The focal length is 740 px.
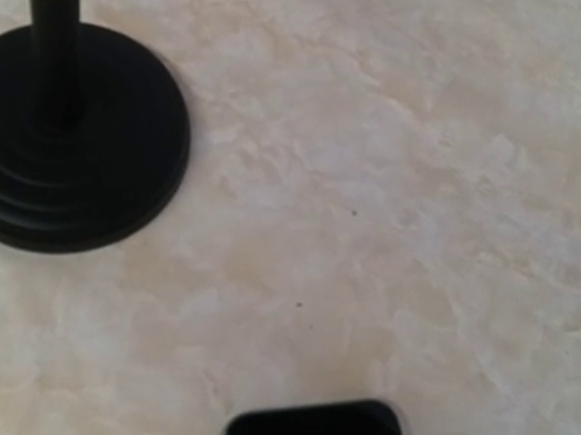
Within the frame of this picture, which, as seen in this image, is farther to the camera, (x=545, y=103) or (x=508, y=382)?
(x=545, y=103)

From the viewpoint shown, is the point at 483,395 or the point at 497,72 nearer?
the point at 483,395

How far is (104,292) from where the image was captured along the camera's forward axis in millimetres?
288

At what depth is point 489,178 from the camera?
1.176ft

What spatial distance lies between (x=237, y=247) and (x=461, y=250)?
104 millimetres

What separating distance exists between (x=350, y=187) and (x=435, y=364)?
3.50 inches

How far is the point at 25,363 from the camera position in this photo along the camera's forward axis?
26.8 cm

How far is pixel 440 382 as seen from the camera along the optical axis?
30.4cm

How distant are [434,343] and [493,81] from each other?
0.514 feet

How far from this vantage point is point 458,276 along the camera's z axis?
1.080ft

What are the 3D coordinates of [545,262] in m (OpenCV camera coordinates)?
(0.122, 0.022, 0.343)

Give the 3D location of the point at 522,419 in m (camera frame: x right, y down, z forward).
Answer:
(0.099, 0.087, 0.304)

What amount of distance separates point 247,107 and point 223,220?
0.201 ft

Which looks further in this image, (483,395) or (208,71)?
(208,71)

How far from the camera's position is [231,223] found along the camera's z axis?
31.6 cm

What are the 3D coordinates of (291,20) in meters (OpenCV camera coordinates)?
(0.001, -0.102, 0.376)

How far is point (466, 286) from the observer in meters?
0.33

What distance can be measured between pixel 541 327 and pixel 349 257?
95 millimetres

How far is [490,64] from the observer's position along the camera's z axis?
39.5 centimetres

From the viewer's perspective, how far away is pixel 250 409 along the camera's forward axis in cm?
28.1

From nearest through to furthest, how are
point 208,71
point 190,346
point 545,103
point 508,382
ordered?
point 190,346
point 508,382
point 208,71
point 545,103

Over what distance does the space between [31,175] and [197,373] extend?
0.339 feet

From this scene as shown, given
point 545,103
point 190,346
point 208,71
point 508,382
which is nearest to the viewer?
point 190,346
